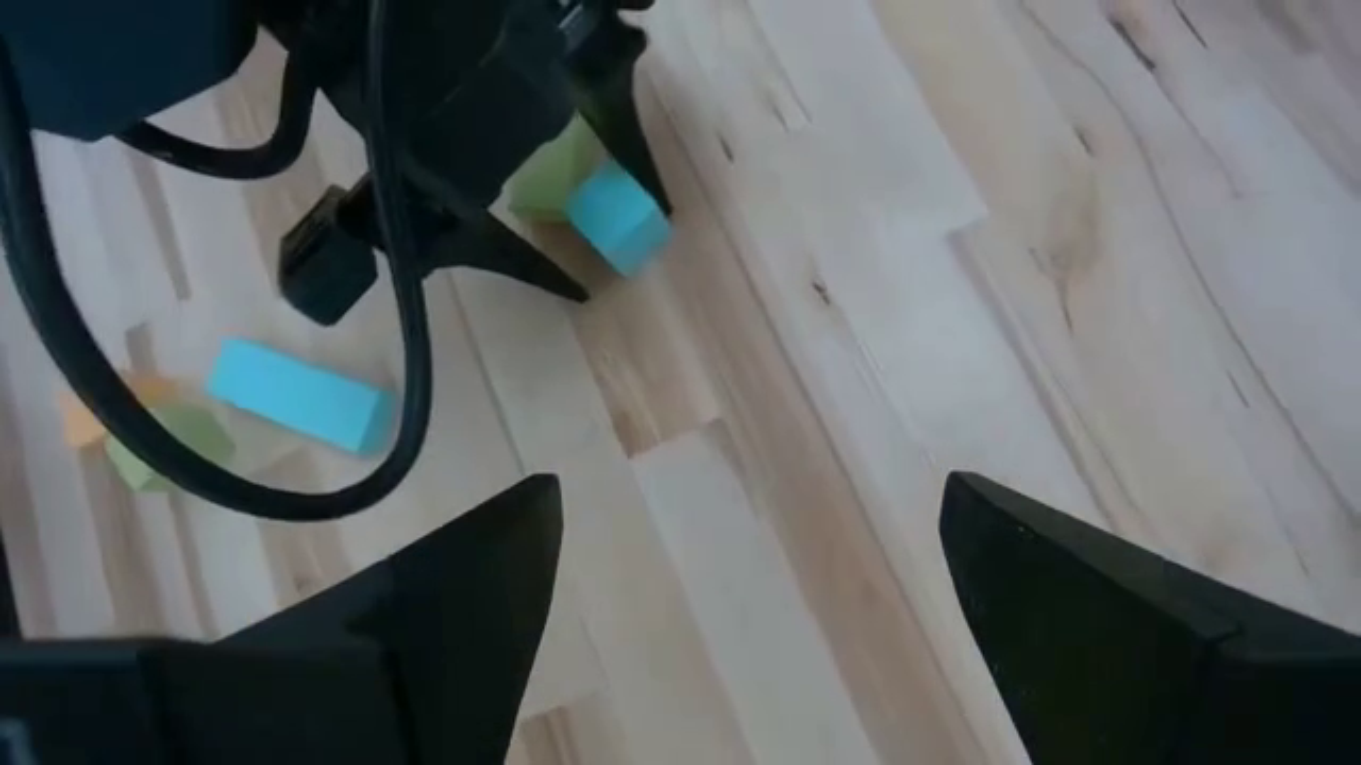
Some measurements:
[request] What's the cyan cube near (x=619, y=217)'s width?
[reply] 3.9 cm
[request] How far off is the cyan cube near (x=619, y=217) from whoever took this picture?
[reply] 27.6 cm
